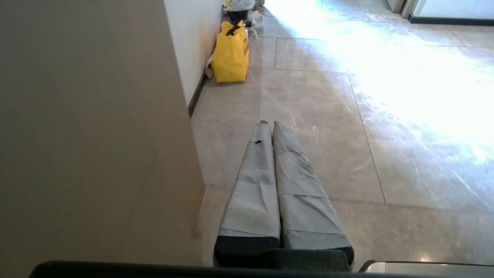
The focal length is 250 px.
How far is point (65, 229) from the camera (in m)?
0.202
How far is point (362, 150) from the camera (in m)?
1.019
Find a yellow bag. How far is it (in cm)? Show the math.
Location: (230, 55)
Edges: (230, 24), (230, 82)
Span in the image = 82 - 24 = 58 px
Physical span ~ 30.3 cm
Distance from the camera = focal length * physical span / span in the image = 250 * 30.3 / 58 = 130.6 cm
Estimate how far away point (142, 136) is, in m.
0.336
